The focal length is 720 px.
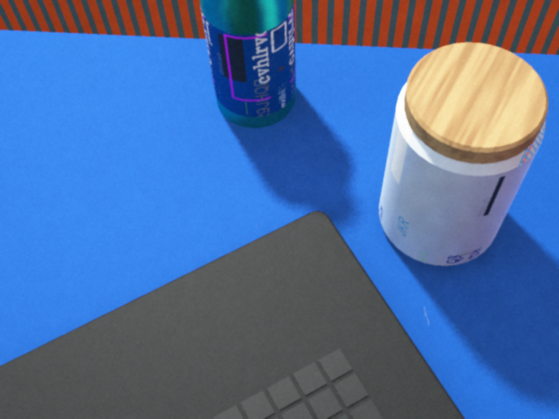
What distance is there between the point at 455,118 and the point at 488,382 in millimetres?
181

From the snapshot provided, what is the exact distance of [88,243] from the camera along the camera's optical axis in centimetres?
52.6

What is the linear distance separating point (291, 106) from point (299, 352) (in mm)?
208

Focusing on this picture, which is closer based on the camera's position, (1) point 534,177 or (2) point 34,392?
(2) point 34,392

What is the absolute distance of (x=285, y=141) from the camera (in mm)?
566

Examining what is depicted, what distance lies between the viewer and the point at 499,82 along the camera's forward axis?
408 mm

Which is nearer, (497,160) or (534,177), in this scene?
(497,160)

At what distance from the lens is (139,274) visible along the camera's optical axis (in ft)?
1.680

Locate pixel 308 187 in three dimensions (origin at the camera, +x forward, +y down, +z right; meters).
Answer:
(0.544, -0.017, 0.022)

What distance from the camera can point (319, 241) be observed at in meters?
0.507

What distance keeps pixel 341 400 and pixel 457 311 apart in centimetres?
10.5

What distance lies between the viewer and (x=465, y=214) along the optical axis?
438mm

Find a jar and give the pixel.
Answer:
(459, 150)

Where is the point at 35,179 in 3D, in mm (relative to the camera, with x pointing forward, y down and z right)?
(556, -23, -190)

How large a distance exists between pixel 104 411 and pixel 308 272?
6.36 inches

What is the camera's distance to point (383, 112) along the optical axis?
57.8 cm

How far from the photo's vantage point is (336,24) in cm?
96.3
